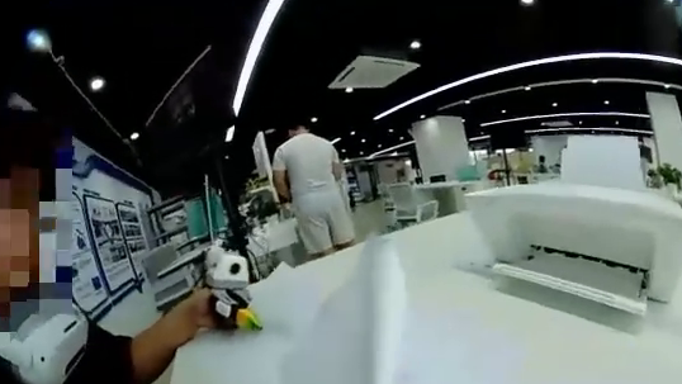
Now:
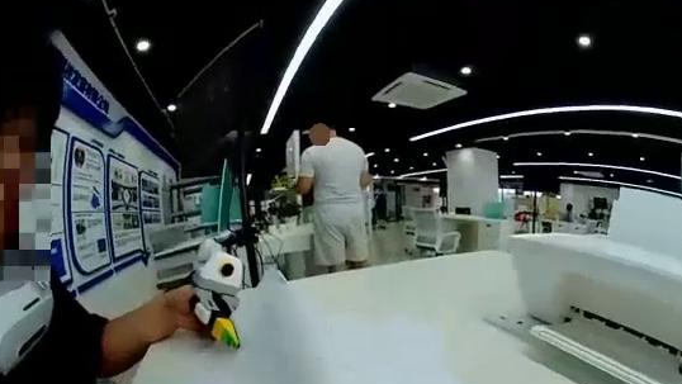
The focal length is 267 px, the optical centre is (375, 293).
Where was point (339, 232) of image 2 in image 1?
[321, 220]
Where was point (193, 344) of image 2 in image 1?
[217, 337]
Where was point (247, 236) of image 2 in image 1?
[238, 240]
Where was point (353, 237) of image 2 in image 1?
[335, 223]
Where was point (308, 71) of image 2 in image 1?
[262, 73]
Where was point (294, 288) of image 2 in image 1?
[296, 275]
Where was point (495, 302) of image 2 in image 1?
[467, 254]
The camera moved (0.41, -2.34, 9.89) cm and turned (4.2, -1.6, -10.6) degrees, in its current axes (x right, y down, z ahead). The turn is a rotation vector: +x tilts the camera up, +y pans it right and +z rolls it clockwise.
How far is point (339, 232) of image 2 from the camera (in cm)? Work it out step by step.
Match in image 1: (321, 220)
Lens distortion: small
Corrected for the turn = (321, 220) rotated by (-4.2, 1.6, 10.6) degrees = (342, 233)
Parallax in x = 342 - 339 = 3 px, too small to triangulate
Depth: about 184.4 cm
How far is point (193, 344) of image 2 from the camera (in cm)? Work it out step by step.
Match in image 1: (217, 337)
Lens distortion: too large to triangulate
Depth: about 37.0 cm
